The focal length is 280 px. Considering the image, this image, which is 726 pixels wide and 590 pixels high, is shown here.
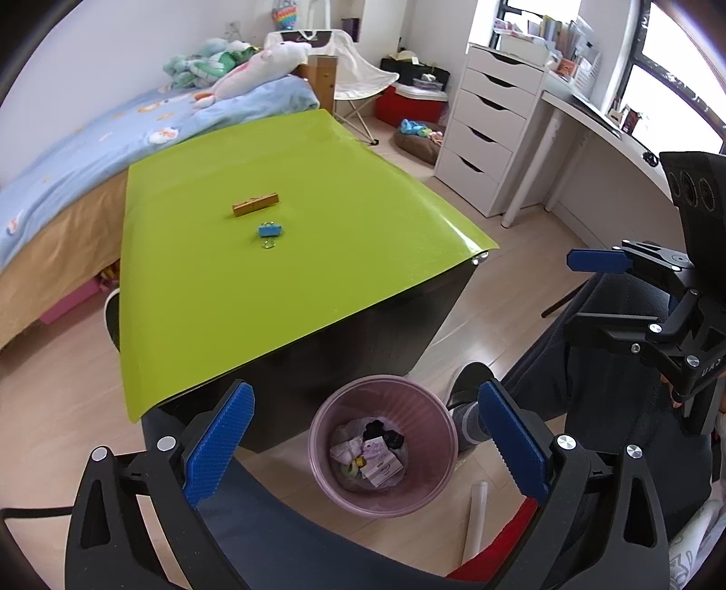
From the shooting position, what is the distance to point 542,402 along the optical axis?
305mm

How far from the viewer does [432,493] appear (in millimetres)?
312

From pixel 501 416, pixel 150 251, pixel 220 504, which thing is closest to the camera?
pixel 501 416

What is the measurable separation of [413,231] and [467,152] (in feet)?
3.037

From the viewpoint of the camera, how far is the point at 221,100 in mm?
510

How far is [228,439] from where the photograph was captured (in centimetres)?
8.4

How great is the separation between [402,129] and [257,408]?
154.3 cm

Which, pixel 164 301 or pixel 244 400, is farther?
pixel 164 301

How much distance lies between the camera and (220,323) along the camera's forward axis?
227 millimetres

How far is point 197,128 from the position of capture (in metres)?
0.462

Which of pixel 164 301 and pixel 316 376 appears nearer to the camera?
pixel 164 301

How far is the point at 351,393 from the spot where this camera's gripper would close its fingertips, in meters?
0.296

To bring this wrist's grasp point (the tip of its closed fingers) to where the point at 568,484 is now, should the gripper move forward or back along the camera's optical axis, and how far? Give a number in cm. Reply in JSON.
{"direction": "back", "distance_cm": 8.4}

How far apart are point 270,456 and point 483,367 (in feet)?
1.710

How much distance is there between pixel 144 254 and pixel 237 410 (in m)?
0.302

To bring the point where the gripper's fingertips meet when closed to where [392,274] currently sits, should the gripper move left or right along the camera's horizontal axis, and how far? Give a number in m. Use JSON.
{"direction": "right", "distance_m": 0.027}

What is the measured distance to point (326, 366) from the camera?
0.314 m

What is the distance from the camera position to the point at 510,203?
1046 millimetres

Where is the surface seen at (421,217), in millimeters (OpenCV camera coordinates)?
(73, -120, 351)

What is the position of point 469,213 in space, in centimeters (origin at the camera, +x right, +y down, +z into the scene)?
(43.1, -39.5, 106.2)

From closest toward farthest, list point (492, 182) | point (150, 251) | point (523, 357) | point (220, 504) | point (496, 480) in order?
point (220, 504) → point (150, 251) → point (523, 357) → point (496, 480) → point (492, 182)

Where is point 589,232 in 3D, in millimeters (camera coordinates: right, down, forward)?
(1183, -401, 1095)

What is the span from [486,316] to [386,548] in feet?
2.158

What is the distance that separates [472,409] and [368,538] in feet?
1.107

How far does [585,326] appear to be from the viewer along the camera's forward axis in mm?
112

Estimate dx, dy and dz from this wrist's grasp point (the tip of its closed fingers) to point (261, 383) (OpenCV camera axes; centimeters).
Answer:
(-10.3, 4.0, 12.3)

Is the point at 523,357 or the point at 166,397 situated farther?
the point at 523,357
